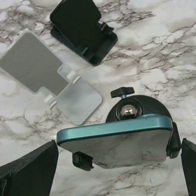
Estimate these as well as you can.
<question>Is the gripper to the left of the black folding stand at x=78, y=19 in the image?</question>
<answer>No</answer>
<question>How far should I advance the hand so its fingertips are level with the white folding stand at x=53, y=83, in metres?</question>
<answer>About 0.17 metres</answer>
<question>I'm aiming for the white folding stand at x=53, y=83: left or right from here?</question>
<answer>Left</answer>
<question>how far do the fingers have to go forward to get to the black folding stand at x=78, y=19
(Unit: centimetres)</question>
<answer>About 25 centimetres</answer>
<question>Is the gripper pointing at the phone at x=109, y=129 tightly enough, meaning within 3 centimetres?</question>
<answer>Yes</answer>
